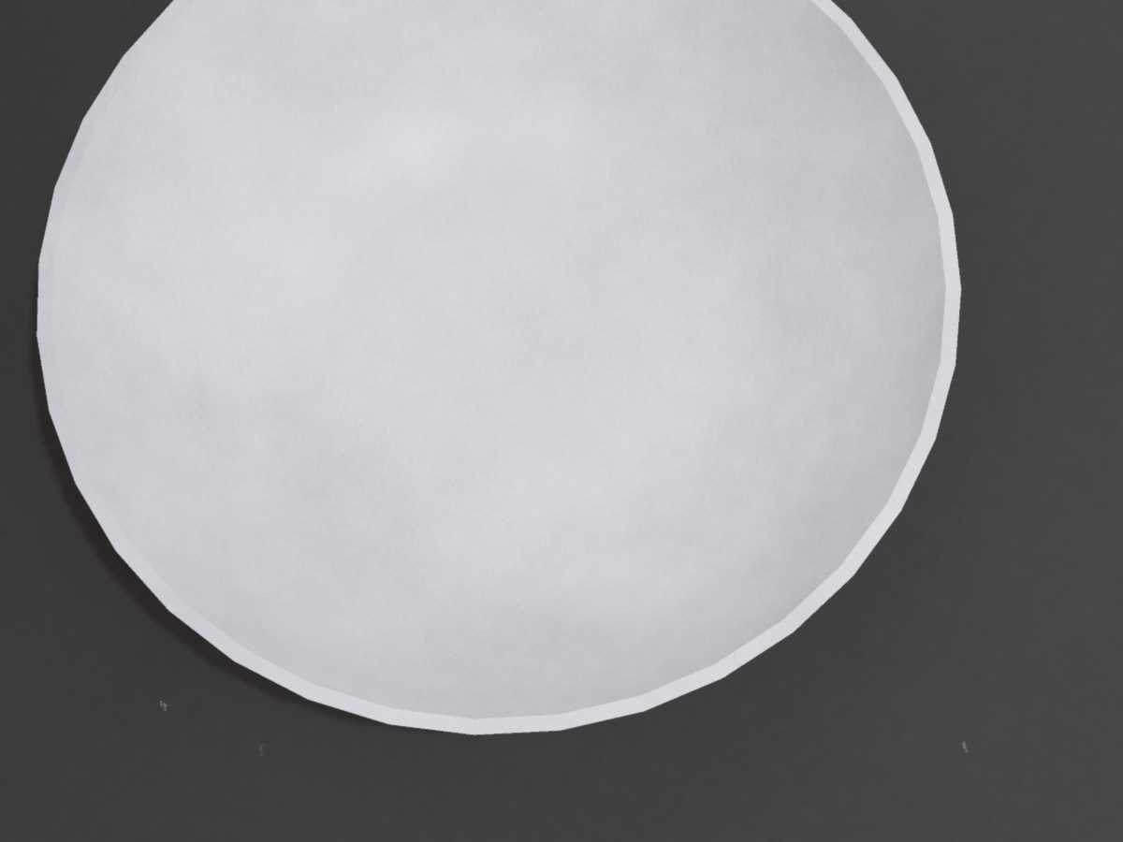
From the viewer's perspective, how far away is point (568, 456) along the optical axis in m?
0.463

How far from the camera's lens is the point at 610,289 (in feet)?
1.556

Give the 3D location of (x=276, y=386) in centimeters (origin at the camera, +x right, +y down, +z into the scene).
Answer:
(-6.2, -0.7, 46.7)

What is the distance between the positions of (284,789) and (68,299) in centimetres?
11.1

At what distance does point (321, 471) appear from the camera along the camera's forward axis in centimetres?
46.1

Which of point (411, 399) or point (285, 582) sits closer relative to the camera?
point (285, 582)

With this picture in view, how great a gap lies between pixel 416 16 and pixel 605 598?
137mm

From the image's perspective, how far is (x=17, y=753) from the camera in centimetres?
44.9

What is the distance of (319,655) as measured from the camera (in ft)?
1.379

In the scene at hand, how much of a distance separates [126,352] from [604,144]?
11.7 cm

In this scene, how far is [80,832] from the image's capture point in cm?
44.4

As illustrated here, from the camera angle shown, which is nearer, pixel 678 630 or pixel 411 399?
pixel 678 630

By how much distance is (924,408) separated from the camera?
1.387 ft

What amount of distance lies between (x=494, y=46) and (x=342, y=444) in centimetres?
9.7

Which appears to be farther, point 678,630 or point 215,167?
point 215,167

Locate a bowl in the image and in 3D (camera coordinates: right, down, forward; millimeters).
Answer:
[498, 339], at (-14, -18, 471)

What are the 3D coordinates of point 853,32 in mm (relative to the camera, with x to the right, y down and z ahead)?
(61, -81, 447)

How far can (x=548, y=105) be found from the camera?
48.3 centimetres
